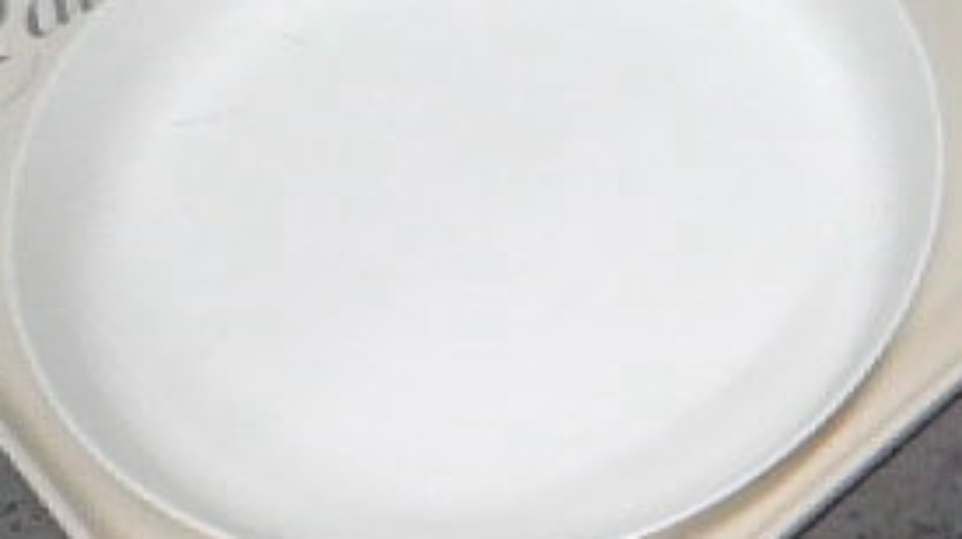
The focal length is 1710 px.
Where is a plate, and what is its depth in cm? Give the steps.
Pixel: (477, 197)
Opposite edges: (12, 201), (939, 201)
Apparent span = 939 - 12 = 927 px
Actual span ≈ 18.3 cm
Depth = focal length × actual span / apparent span = 1710 × 18.3 / 927 = 33.8 cm
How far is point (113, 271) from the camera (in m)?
0.347
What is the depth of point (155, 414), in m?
0.328
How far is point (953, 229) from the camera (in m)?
0.344
